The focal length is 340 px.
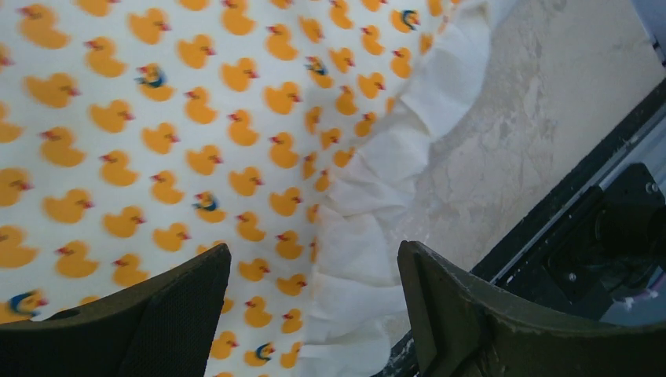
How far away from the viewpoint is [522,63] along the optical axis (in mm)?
398

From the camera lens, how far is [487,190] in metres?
0.380

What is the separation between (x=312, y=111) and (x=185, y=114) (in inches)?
2.39

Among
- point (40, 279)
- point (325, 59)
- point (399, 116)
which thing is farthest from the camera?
point (399, 116)

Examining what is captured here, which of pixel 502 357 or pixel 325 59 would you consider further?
pixel 325 59

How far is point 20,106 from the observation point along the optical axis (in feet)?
0.426

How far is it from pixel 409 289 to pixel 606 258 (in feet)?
1.328

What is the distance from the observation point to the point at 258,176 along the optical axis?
0.558ft

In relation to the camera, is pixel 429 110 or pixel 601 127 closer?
pixel 429 110

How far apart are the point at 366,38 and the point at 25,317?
0.203 meters

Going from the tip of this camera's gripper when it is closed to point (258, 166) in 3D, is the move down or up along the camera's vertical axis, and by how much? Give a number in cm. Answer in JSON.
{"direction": "up", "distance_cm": 3.7}

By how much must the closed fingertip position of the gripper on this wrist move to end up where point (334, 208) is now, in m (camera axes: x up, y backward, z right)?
(0.014, -0.062, 0.005)

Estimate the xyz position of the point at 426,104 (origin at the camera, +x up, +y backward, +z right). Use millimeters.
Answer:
(56, -217, 57)

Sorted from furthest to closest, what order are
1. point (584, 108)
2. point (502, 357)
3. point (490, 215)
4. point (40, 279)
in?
point (584, 108) > point (490, 215) > point (40, 279) > point (502, 357)

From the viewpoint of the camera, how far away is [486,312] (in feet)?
0.241

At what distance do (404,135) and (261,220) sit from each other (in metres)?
0.106

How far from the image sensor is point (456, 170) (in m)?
0.369

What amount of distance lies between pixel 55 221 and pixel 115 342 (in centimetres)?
10.5

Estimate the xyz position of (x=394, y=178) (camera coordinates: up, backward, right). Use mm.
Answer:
(8, -218, 36)

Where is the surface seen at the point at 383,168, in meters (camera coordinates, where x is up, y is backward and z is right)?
(0.015, -0.216, 0.029)

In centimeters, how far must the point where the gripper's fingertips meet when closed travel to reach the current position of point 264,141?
6.0

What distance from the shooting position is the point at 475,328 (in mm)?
73

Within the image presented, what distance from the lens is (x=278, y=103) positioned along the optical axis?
165 millimetres

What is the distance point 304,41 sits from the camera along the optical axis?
0.166 meters

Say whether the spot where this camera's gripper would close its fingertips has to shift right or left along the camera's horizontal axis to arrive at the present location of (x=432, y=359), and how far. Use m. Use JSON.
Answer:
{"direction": "right", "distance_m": 0.037}

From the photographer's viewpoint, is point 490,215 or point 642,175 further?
point 642,175

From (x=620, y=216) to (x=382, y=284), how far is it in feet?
1.129
